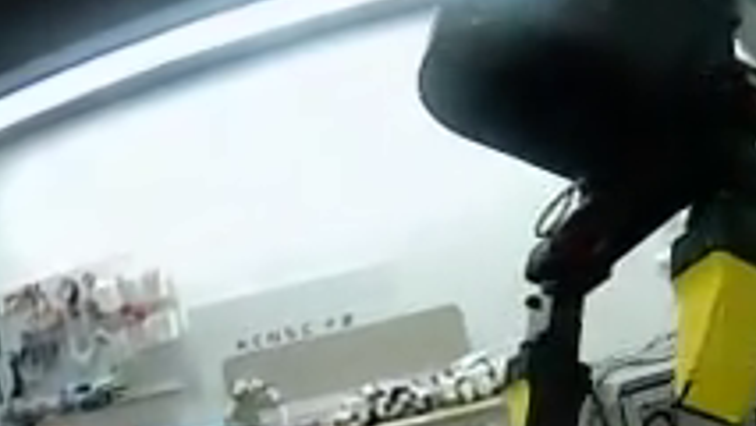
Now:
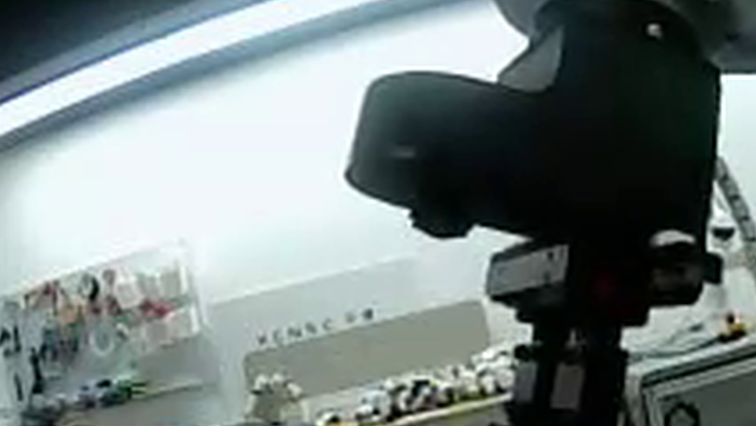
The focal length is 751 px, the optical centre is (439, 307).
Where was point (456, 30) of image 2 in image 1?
hidden
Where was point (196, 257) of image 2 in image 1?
[176, 261]
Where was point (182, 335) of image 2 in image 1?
[161, 339]
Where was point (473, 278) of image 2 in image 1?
[452, 281]
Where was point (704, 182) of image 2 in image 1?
moved
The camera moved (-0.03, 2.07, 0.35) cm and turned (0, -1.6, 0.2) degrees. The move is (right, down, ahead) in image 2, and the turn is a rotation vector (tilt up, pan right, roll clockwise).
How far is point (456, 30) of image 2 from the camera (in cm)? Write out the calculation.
Same point in image 1: hidden, so can't triangulate
Estimated depth ≈ 328.1 cm
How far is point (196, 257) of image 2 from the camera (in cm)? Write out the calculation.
Same point in image 1: (176, 261)
Lens distortion: too large to triangulate
Estimated depth ≈ 328.6 cm
